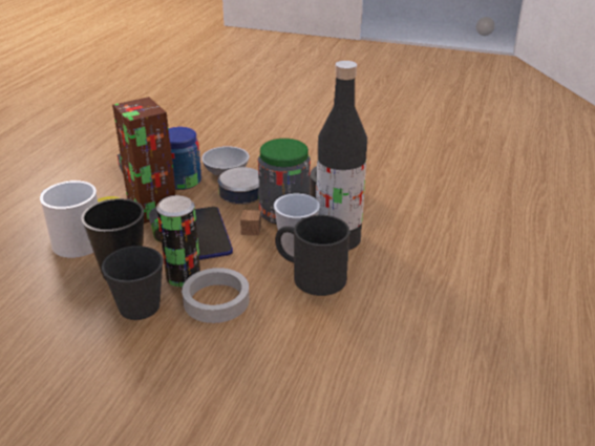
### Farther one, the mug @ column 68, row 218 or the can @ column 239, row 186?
can

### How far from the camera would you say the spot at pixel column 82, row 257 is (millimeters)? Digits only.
1059

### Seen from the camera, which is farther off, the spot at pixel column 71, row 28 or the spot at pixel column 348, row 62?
spot at pixel column 71, row 28

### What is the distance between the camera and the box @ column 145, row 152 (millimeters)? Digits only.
1077

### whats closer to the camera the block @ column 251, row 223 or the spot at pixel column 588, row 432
spot at pixel column 588, row 432

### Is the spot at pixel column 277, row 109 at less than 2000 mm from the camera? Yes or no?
yes

